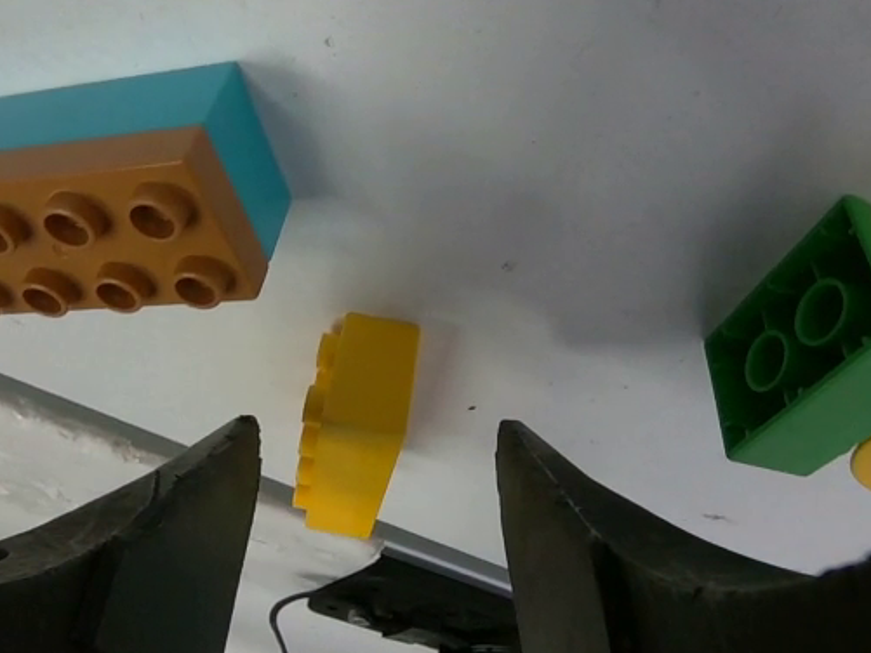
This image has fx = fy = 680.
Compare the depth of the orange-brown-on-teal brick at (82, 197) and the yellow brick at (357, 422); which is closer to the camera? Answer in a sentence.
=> Weighing the orange-brown-on-teal brick at (82, 197) against the yellow brick at (357, 422) for camera distance, the nearer is the orange-brown-on-teal brick.
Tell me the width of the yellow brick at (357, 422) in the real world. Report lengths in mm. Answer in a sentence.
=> Side to side, the width of the yellow brick at (357, 422) is about 24 millimetres.
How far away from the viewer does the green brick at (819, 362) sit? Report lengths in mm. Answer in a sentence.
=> The green brick at (819, 362) appears at a camera distance of 128 millimetres.
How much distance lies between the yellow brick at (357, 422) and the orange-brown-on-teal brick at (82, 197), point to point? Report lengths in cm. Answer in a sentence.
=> The direct distance between the yellow brick at (357, 422) and the orange-brown-on-teal brick at (82, 197) works out to 7.3 centimetres.
